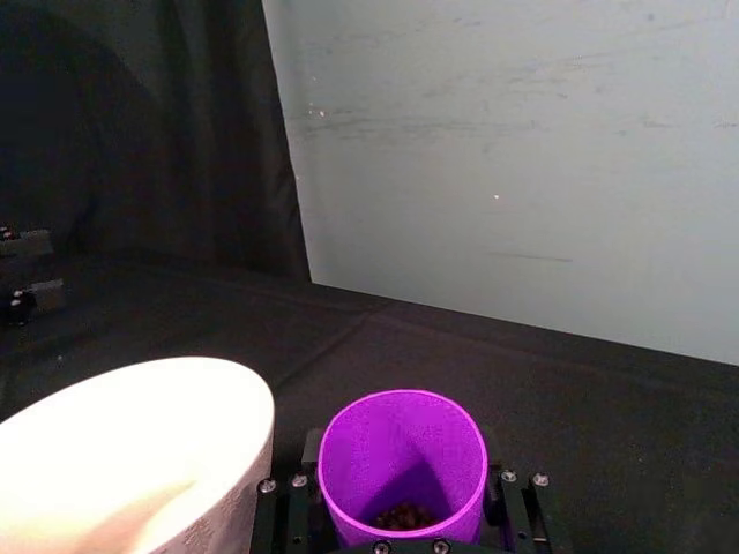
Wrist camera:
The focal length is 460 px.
Measured in 3D, the distance from the spot at pixel x=290, y=472 to the spot at pixel x=40, y=202 is 27.9 inches.
The beans seen at x=401, y=515 is at a depth of 6.6 inches.
The beans seen at x=401, y=515 lies at a distance from the spot at pixel x=568, y=133 of about 22.2 inches.
The camera sees the spot at pixel x=568, y=133 at a depth of 23.2 inches.
The camera's distance to the spot at pixel x=40, y=202 is greater than its distance to the spot at pixel x=290, y=472 by 18.2 inches.
